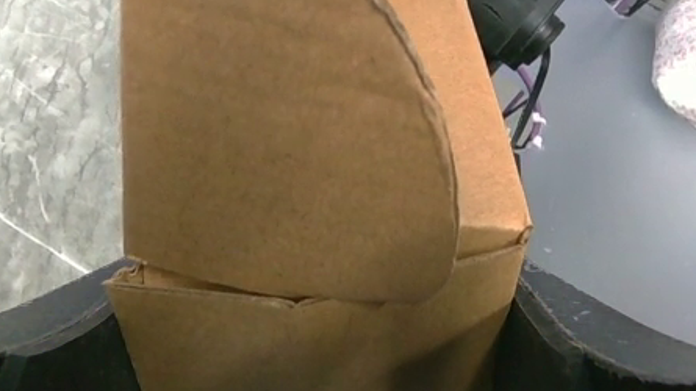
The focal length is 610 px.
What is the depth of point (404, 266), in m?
0.08
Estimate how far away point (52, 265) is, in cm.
33.6
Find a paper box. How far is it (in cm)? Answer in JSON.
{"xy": [327, 224], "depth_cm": 7.9}
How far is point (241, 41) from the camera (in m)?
0.07
